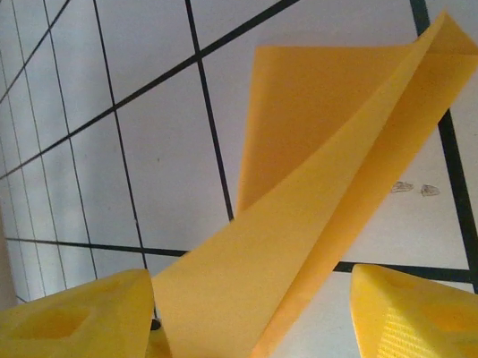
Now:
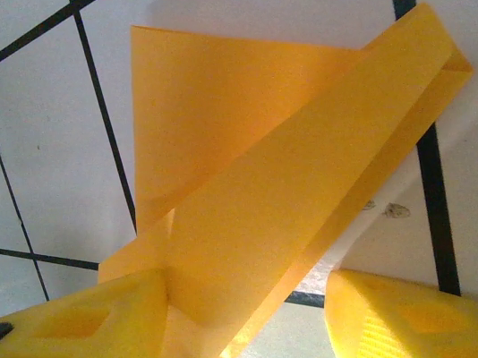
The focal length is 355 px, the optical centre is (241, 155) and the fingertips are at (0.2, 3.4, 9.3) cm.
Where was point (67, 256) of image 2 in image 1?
[172, 248]
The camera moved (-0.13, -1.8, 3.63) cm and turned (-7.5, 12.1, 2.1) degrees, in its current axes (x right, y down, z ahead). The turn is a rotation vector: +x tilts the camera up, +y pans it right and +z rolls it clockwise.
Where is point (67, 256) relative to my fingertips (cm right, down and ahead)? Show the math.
In image 1: (172, 248)
Lens distortion: small
With the camera's turn undone = (172, 248) rotated by (7.5, -12.1, -2.1) degrees = (95, 208)
Parallax in y = 208 - 256 = -48 px
Pixels from centre = 208 - 155 = 53 px
Depth = (focal length · move down - pixels from centre · move ahead) / parallax = (355 · (-1.8) - 53 · 3.63) / (-48) = (-639 - 192.39) / (-48) = -831.39 / (-48) = 17.3 cm
Right of the camera = (x - centre x) · depth / focal length = (67 - 241) · 17.3 / 355 = -8.5 cm
Down from the camera = (y - centre y) · depth / focal length = (256 - 155) · 17.3 / 355 = 4.9 cm
Offset = (right, down, depth) - fingertips = (-8.5, 4.9, 17.3) - (0.2, 3.4, 9.3) = (-8.7, 1.5, 8.0) cm
Between the fingers? no
